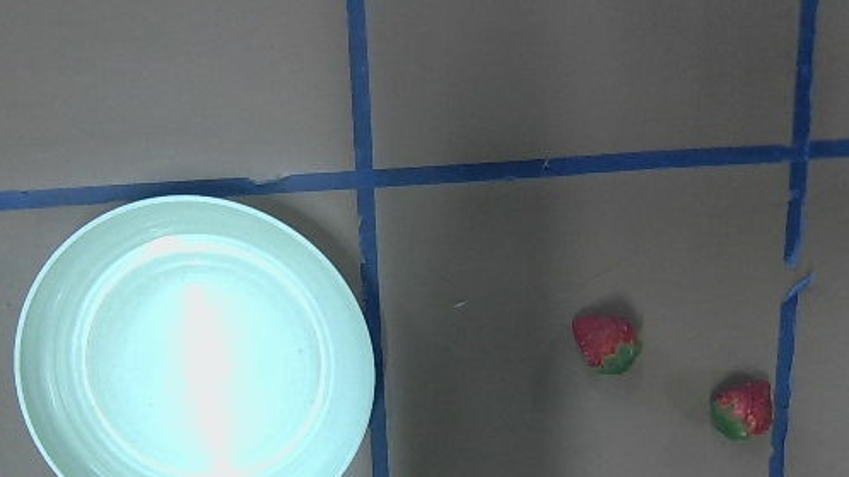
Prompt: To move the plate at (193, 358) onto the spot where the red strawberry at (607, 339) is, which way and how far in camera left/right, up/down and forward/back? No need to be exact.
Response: right by 0.23 meters, up by 0.01 meters and back by 0.02 meters

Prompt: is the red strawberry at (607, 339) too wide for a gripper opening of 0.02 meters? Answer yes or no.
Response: yes

